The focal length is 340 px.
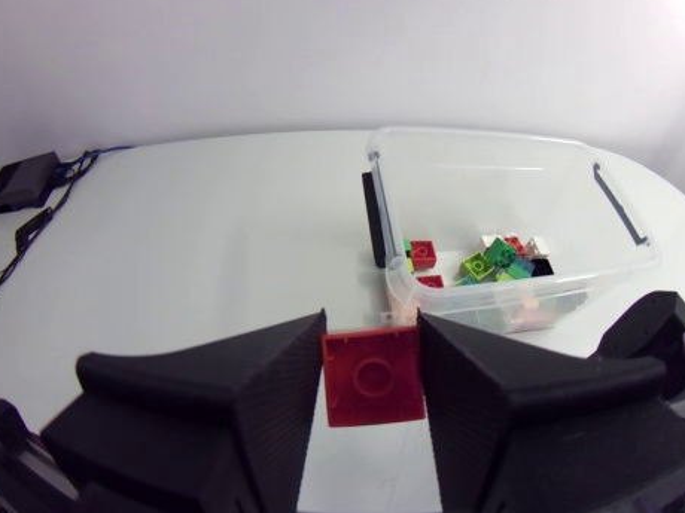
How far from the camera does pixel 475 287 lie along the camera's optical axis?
0.210 meters

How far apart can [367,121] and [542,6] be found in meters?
0.405

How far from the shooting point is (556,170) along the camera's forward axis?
342mm

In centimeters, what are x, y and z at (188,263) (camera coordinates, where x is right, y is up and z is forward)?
(-21.0, -1.3, 42.6)

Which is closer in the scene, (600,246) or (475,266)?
(600,246)

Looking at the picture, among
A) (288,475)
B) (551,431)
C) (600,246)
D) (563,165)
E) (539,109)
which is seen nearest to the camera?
(551,431)

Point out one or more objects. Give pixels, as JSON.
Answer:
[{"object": "clear container", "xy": [608, 213]}]

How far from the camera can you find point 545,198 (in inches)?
14.74

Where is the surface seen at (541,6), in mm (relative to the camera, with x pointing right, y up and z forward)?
(336, 428, 385)

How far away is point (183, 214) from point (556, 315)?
0.532 m

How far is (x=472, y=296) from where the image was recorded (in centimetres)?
20.8

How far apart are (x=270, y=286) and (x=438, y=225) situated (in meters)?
0.221

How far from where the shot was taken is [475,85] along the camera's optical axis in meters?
0.536

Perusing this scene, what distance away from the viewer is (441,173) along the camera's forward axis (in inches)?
13.50

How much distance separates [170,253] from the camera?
43.4 cm

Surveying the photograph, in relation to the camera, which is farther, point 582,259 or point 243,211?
point 243,211

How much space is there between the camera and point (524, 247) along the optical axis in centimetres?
42.4

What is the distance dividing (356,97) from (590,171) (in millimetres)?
409
